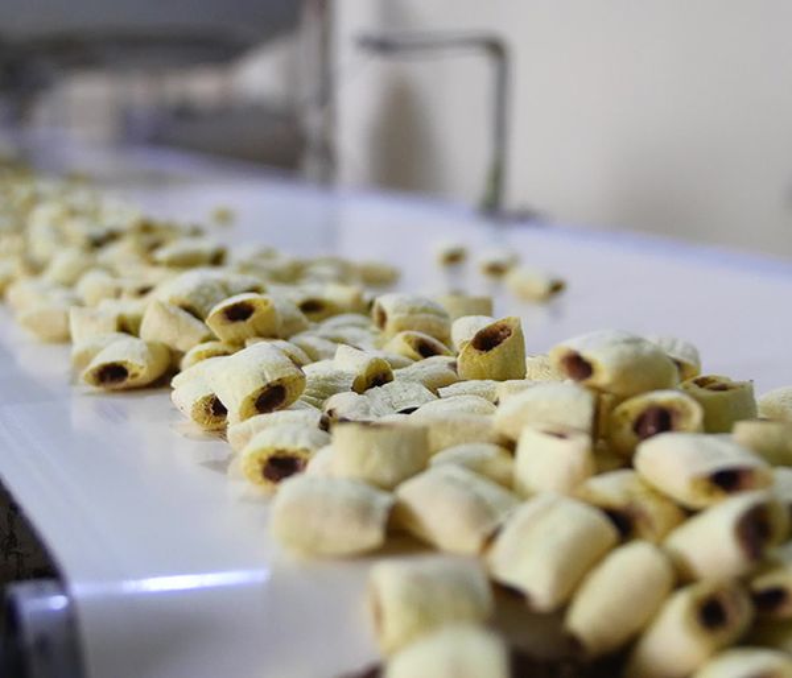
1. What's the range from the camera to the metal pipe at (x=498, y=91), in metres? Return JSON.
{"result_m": 1.245}
